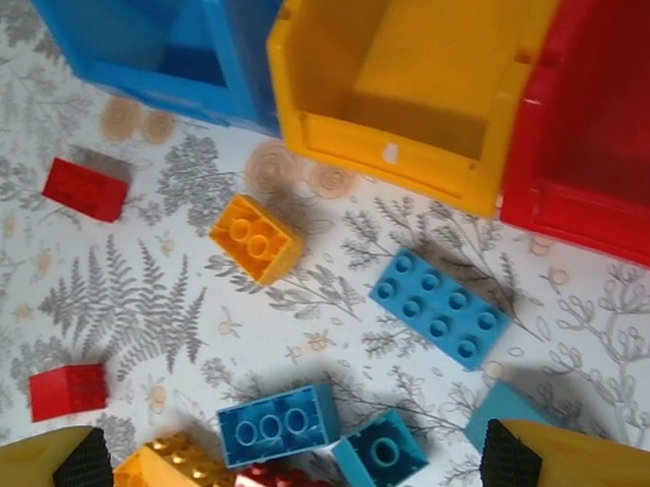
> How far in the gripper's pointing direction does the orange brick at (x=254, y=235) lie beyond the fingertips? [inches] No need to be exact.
Roughly 8 in ahead of the tips.
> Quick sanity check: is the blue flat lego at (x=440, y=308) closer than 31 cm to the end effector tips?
Yes
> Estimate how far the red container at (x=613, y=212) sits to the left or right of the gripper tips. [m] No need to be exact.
My estimate is 0.13 m to the right.
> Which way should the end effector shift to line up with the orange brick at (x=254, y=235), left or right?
Left, that's it.
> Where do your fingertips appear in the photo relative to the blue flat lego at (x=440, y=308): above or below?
In the photo, the fingertips are below the blue flat lego at (x=440, y=308).
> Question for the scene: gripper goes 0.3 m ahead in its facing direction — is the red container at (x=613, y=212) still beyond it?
No
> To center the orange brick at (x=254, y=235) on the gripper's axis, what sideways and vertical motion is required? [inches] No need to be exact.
The gripper should go 1 in to the left and 2 in down.
